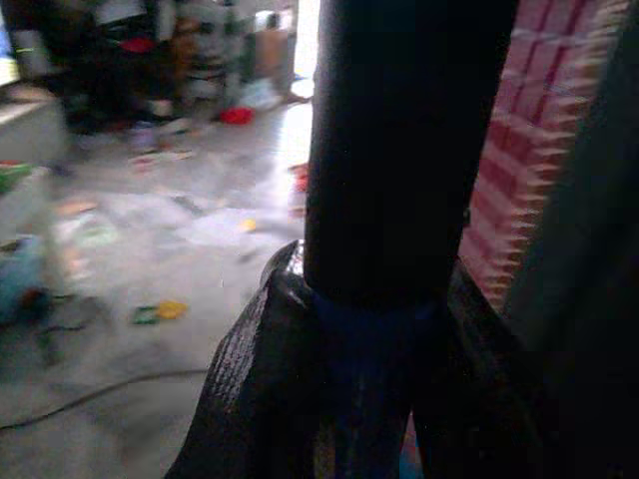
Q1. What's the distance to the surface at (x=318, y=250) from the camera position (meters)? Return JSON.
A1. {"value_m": 0.063}

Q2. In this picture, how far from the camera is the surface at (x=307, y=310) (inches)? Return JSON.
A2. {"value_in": 2.6}

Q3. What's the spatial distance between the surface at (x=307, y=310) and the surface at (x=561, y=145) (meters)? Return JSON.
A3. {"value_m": 0.500}

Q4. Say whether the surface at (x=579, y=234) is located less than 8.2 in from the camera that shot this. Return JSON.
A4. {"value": false}

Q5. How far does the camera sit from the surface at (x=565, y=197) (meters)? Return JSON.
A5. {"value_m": 0.486}

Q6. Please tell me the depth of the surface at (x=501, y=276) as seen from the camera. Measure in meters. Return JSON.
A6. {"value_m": 0.571}

